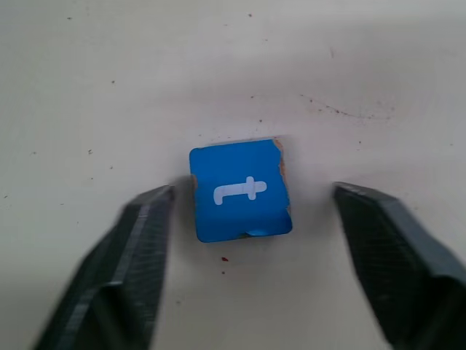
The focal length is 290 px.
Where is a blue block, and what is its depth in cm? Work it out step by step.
Pixel: (242, 200)
Endpoints: (235, 144), (245, 236)
Apparent size = √((245 − 235)² + (236 − 144)²) = 93 px
Real size ≈ 3.2 cm
Distance from the camera = focal length × real size ÷ apparent size = 290 × 3.2 ÷ 93 = 10.0 cm
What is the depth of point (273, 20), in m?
0.119
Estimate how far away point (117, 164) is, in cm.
11.1
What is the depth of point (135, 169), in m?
0.111
